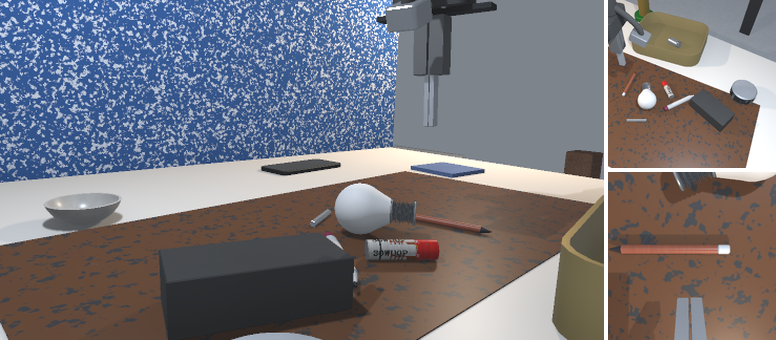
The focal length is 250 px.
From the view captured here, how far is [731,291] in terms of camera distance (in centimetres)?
23.6

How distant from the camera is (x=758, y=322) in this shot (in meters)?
0.246

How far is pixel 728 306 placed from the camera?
0.791 feet

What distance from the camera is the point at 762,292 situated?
0.773 feet

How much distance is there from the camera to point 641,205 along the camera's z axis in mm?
212

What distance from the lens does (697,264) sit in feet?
0.748
